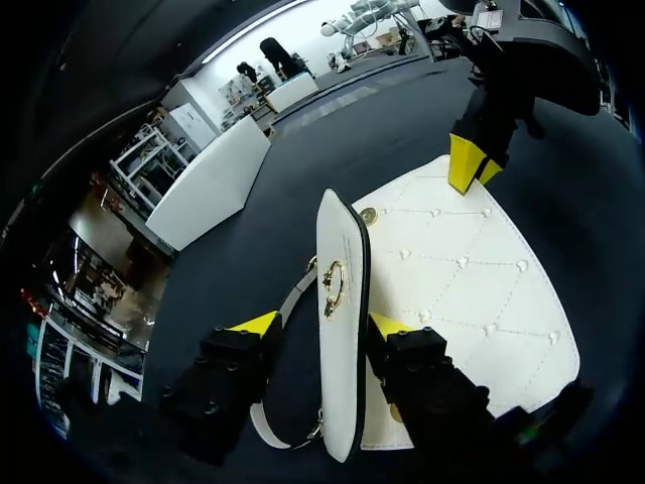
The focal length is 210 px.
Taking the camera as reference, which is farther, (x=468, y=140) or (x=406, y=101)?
(x=406, y=101)

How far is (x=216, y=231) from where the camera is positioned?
1.558 ft

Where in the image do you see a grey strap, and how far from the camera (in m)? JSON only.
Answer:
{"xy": [294, 299], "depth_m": 0.229}

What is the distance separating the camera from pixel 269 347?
3.74 inches

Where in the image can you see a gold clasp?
(333, 287)

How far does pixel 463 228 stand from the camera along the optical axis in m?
0.12

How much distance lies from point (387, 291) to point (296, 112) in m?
1.12

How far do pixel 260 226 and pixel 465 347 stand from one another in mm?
352

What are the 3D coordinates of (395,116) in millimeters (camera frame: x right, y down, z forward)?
(162, -273, 393)

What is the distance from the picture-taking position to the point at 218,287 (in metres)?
0.33

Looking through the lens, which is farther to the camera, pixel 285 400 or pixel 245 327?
pixel 285 400

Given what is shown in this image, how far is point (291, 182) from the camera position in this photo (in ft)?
1.38

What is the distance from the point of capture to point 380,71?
2.831 feet

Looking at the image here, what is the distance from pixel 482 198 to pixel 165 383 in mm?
498

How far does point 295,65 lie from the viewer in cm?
339.1

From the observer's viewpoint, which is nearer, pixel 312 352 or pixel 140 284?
pixel 312 352

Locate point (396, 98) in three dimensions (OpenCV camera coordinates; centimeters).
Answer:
(20.3, -38.8, 46.3)

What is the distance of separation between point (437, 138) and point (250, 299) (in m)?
0.37

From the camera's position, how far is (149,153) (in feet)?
8.45
